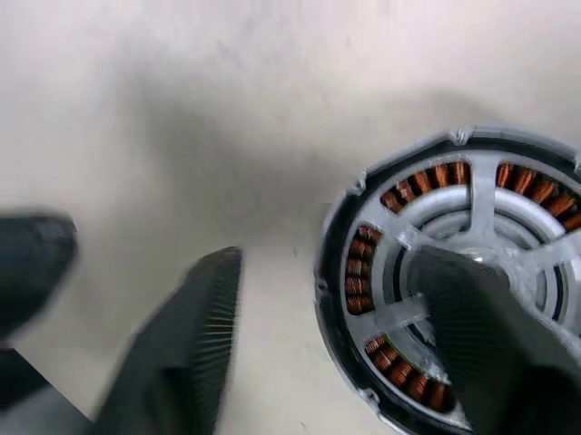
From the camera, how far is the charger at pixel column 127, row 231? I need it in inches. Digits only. No charger in this image.
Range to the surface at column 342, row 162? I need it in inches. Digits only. 5.6
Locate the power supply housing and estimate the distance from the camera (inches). Not found.
